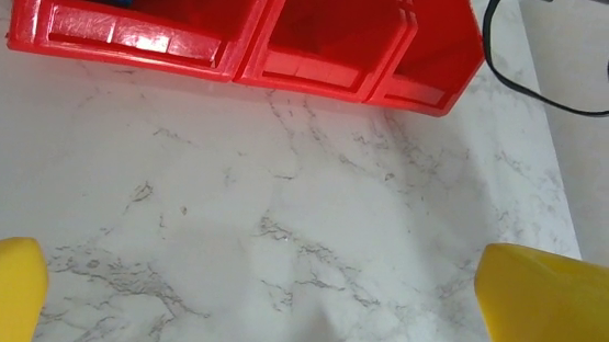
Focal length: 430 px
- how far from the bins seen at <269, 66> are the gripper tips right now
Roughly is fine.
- The gap between the jaw tips and the bins seen at <269, 66> is about 19 centimeters.
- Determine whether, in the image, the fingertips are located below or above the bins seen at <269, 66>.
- In the image, the fingertips are below the bins seen at <269, 66>.
